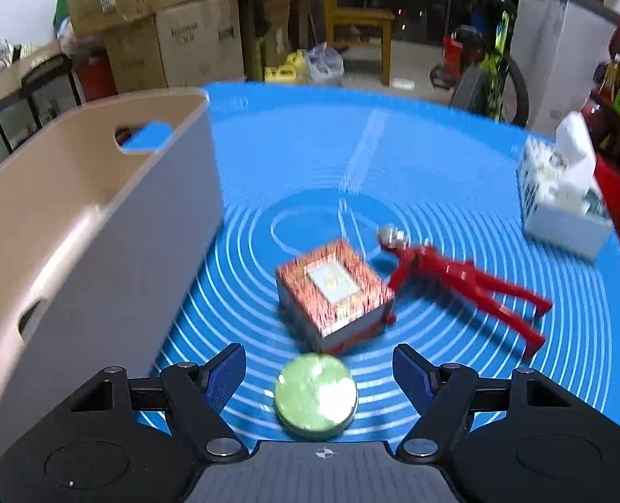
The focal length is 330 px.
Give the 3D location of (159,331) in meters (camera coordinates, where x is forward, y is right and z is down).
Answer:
(0.200, -0.099, 0.051)

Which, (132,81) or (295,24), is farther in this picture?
(295,24)

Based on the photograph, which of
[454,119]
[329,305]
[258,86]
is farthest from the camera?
[258,86]

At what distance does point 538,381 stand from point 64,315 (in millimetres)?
171

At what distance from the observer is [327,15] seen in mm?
1470

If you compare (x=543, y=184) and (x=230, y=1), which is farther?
(x=230, y=1)

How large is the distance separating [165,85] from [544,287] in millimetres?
948

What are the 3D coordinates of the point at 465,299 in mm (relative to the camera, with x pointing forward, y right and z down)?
(229, 116, 35)

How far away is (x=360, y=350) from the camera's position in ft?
0.680

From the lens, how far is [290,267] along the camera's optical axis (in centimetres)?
21.0

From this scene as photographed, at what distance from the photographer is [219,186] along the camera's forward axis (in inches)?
10.37

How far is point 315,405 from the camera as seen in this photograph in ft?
0.547

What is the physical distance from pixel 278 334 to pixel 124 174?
0.758 ft

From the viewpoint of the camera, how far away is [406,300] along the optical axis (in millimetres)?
232

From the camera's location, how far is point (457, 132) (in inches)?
16.04

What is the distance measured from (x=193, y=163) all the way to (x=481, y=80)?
59.5 centimetres

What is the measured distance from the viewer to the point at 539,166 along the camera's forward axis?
0.884 feet

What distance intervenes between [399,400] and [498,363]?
7.7cm

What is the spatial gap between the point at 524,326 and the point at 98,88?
3.802 feet

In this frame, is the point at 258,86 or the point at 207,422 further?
the point at 258,86

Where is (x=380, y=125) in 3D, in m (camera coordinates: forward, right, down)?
(0.414, 0.091, -0.168)

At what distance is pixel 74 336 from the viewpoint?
0.118 metres

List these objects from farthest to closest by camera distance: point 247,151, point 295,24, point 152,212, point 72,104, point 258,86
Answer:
point 295,24 → point 72,104 → point 258,86 → point 247,151 → point 152,212
